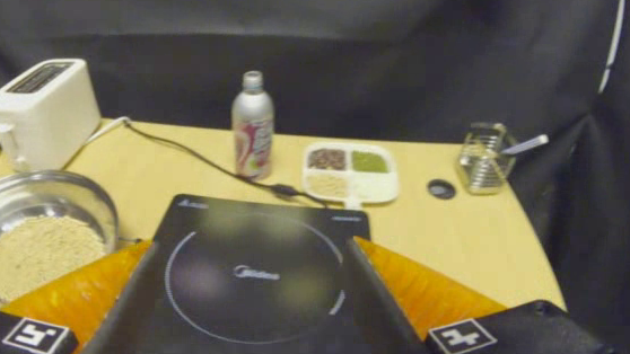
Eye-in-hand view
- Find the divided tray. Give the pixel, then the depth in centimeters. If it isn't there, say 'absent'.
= (351, 170), 63.1 cm
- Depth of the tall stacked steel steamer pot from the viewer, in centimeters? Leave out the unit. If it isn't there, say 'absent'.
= absent
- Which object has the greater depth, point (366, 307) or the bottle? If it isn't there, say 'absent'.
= bottle
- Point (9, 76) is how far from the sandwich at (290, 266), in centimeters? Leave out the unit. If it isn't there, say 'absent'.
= absent
